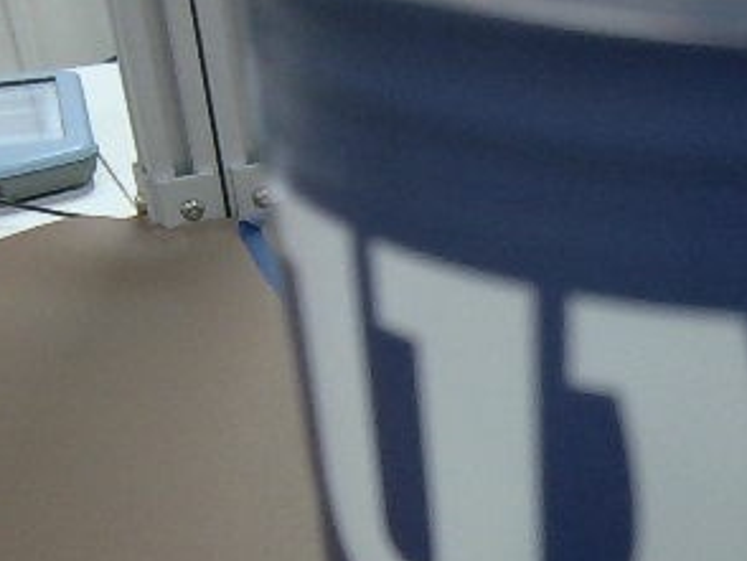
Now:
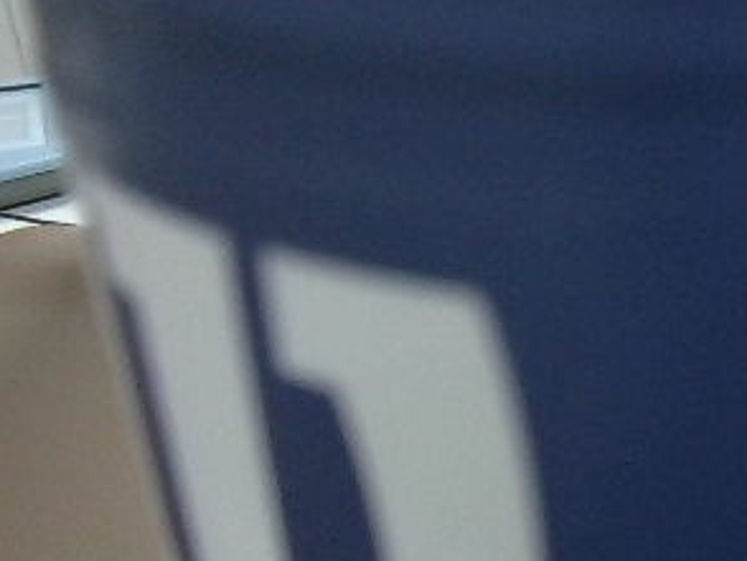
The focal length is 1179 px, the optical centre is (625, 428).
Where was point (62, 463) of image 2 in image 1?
[123, 441]
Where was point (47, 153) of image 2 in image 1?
[66, 146]
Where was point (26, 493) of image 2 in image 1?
[92, 470]
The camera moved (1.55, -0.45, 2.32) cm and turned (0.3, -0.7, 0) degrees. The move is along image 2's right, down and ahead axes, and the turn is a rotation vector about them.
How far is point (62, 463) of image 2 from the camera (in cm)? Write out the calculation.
Match in image 1: (123, 441)
Lens distortion: small
Without the rotation = (123, 441) rotated by (-0.3, 0.7, 0) degrees = (140, 447)
Parallax in x = 140 - 62 = 78 px
Pixels from centre = 140 - 625 = -485 px
Depth = (focal length * move right - pixels from centre * move ahead) / parallax = (1179 * 1.55 - (-485) * 2.32) / 78 = (1827.45 - (-1125.2)) / 78 = 2952.65 / 78 = 37.9 cm
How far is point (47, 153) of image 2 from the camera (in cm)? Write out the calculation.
Match in image 1: (66, 146)
Lens distortion: small
Without the rotation = (66, 146) rotated by (-0.3, 0.7, 0) degrees = (84, 154)
Parallax in x = 84 - 47 = 37 px
Pixels from centre = 84 - 625 = -541 px
Depth = (focal length * move right - pixels from centre * move ahead) / parallax = (1179 * 1.55 - (-541) * 2.32) / 37 = (1827.45 - (-1255.12)) / 37 = 3082.57 / 37 = 83.3 cm
